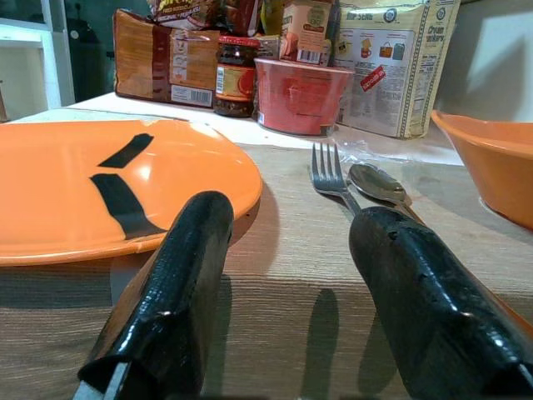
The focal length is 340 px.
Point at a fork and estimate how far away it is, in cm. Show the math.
Pixel: (330, 183)
Endpoints: (314, 187), (342, 176)
Span in pixels = √((342 - 314)² + (187 - 176)²) = 30 px
Physical span ≈ 2.4 cm
Distance from the camera = focal length · physical span / span in pixels = 340 · 2.4 / 30 = 27.2 cm
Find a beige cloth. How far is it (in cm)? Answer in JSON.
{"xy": [298, 332], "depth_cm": 16.3}
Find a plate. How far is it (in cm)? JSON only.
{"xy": [93, 189], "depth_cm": 20.2}
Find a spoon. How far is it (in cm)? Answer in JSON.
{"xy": [371, 179], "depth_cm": 26.4}
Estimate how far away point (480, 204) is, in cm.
26.6
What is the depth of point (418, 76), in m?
0.46
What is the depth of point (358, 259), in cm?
10.4
